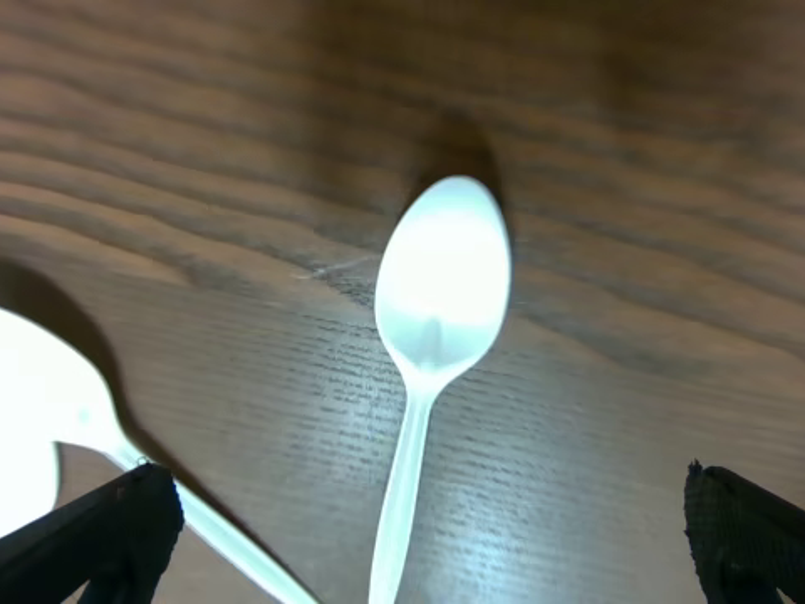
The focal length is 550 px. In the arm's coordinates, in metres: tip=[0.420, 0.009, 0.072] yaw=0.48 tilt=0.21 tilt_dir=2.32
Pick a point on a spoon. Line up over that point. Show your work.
Spoon: pixel (445, 265)
Going straight down, the gripper lands at: (436, 356)
Error right in the image ~ 0.002 m
Error up in the image ~ 0.028 m
Image right, in the arm's axes = (cos(yaw), sin(yaw)) = (cos(0.48), sin(0.48)) = (0.887, 0.462)
Image up, in the arm's axes = (-sin(yaw), cos(yaw)) = (-0.462, 0.887)
Move = error right * image right + error up * image up = 0.002 * (0.887, 0.462) + 0.028 * (-0.462, 0.887) = (-0.011, 0.026) m
Goal = tip + move = (0.420, 0.009) + (-0.011, 0.026) = (0.409, 0.035) m
Distance to move = sqrt((-0.011)**2 + 0.026**2) = 0.028 m
Lined up before moving (within 0.02 m)? 0.028 >= 0.02, so no
